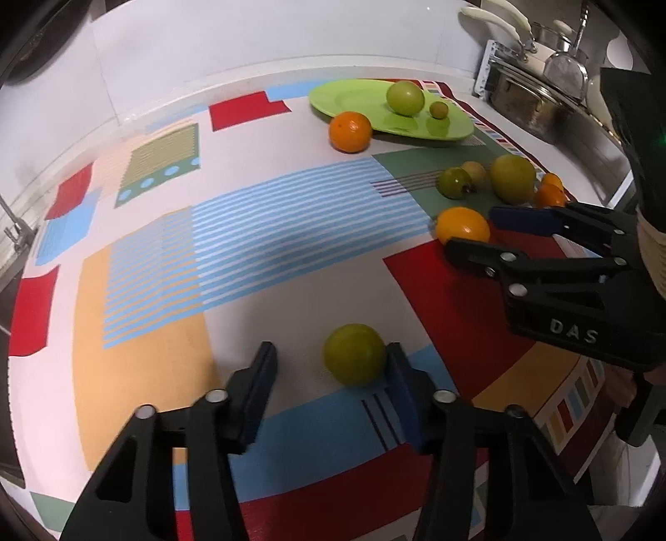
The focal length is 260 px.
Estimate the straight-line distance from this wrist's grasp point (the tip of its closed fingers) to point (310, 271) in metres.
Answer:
0.05

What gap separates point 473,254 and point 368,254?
6.5cm

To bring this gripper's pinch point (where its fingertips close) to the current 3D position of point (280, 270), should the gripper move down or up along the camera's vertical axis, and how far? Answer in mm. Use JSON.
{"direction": "up", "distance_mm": 42}

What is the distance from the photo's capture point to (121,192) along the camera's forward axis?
7.96 inches

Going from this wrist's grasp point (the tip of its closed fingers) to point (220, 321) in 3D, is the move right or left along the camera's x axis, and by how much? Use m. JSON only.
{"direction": "left", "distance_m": 0.062}

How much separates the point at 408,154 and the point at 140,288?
26.3 cm

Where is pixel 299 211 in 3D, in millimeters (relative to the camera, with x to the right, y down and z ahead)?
(-22, -51, 179)

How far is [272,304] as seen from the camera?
0.14 meters

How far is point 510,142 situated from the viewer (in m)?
0.29

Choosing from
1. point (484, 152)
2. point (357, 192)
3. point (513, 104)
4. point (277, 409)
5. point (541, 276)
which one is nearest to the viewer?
point (541, 276)

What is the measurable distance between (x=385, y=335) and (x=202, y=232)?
0.469 ft

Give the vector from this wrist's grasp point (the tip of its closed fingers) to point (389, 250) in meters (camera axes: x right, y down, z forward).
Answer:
(0.039, -0.055, 0.031)

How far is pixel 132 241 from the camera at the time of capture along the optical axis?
16.5 centimetres

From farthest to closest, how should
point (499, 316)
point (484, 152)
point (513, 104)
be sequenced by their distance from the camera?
point (513, 104), point (484, 152), point (499, 316)

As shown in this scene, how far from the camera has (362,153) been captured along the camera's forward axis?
8.75 inches

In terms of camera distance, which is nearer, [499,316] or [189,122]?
[499,316]

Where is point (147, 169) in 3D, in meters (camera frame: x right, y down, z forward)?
(-0.212, -0.131, 0.220)

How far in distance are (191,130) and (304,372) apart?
33.3 centimetres

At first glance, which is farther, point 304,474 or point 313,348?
point 313,348

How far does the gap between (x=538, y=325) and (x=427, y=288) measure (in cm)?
8.0

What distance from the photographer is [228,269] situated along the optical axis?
152mm

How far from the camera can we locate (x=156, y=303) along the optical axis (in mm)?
139

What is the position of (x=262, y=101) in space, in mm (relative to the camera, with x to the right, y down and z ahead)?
(-97, -257, 288)

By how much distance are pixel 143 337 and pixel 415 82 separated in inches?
21.15

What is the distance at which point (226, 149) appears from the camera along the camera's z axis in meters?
0.23

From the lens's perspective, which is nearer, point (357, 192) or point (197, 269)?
point (197, 269)

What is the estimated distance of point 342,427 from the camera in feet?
0.36
